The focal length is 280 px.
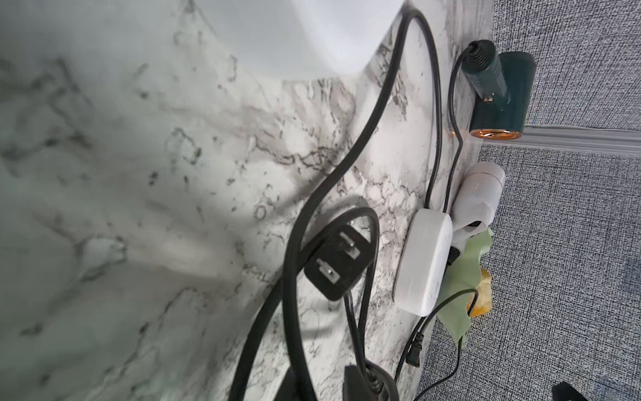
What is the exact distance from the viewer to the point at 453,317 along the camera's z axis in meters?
0.464

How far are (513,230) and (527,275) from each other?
0.102m

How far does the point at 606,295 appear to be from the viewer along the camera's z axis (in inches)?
22.39

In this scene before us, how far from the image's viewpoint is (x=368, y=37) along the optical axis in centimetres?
7.6

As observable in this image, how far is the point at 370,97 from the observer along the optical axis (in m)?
0.146

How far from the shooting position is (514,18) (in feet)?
1.606

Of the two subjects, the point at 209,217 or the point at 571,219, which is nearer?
the point at 209,217

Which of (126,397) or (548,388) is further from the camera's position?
(548,388)

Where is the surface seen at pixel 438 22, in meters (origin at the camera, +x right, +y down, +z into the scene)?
(0.088, -0.123, 0.217)

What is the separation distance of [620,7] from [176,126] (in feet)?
2.135

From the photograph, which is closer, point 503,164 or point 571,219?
point 571,219

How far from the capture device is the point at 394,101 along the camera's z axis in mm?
175

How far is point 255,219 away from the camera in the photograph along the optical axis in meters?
0.092

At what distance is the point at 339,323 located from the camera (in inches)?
6.54

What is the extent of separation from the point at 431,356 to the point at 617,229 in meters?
0.474

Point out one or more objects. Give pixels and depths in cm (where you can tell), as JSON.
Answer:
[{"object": "two-prong plug", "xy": [336, 264], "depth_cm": 11.1}, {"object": "black cord", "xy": [290, 295]}]

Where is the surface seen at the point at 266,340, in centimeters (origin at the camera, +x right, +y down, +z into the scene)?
(-2.2, 5.3, 10.8)
